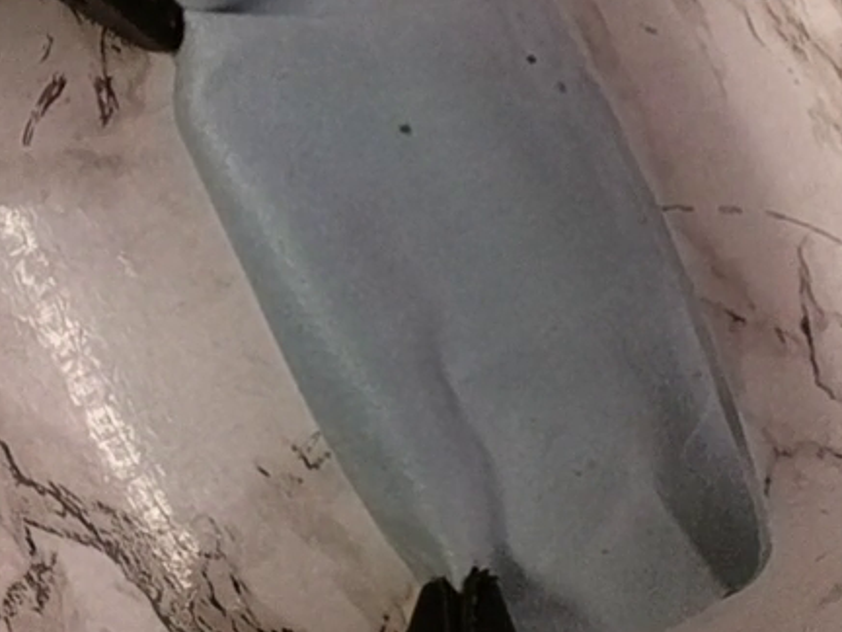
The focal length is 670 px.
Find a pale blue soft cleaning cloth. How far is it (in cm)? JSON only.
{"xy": [429, 192], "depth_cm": 9.9}
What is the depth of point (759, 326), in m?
0.109
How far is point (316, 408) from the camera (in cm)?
9.5
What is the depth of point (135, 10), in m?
0.080
